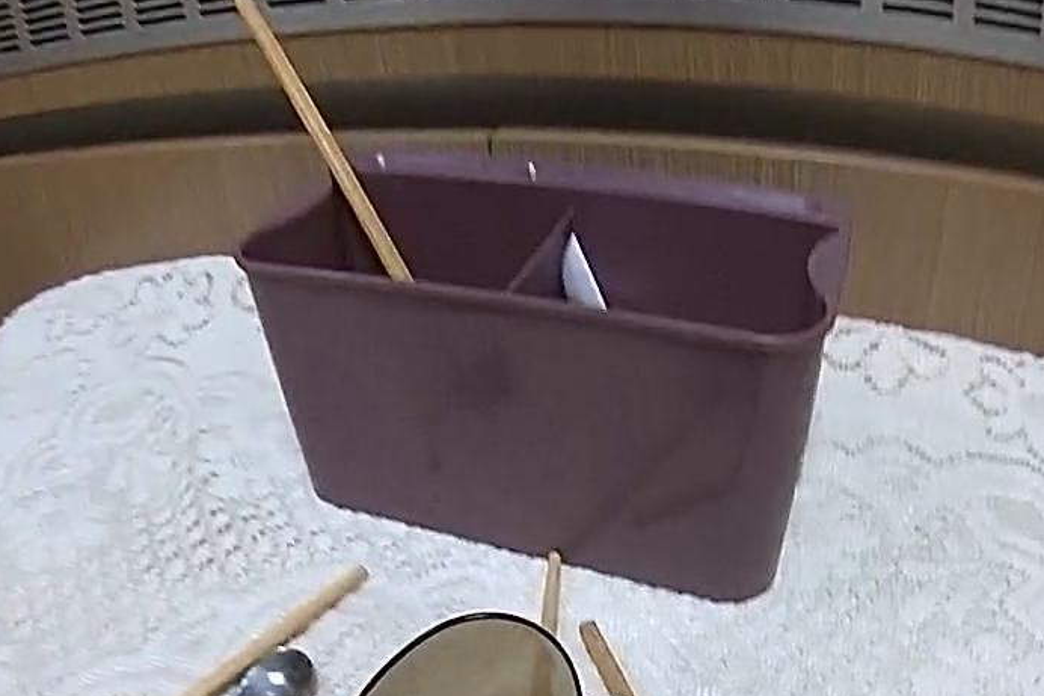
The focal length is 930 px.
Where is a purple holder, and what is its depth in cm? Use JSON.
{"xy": [632, 437], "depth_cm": 26.6}
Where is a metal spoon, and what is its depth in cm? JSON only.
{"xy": [272, 669], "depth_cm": 29.2}
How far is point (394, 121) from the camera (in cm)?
41.1
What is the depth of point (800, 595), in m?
0.29
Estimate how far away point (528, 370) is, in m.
0.27
